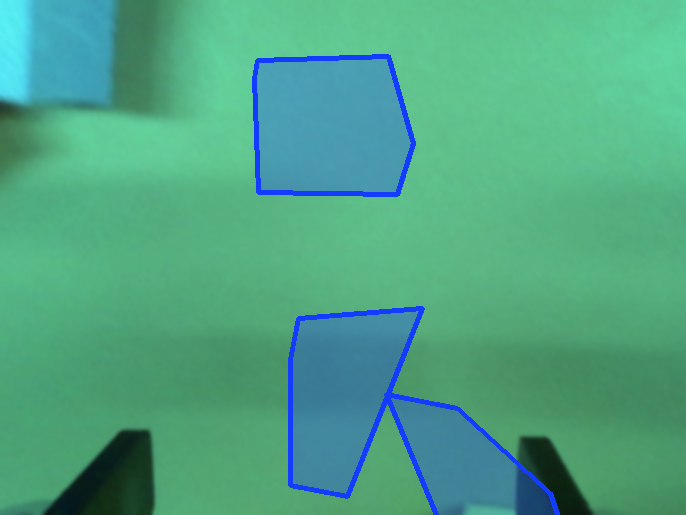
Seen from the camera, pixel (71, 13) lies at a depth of 9.5 in.
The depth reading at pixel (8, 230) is 11.9 in.
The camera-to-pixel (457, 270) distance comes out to 10.6 in.
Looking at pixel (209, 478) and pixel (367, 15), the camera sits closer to pixel (367, 15).
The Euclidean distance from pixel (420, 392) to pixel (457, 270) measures 2.3 in.
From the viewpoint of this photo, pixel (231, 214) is 11.1 in away.
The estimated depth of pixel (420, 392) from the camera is 11.2 in.
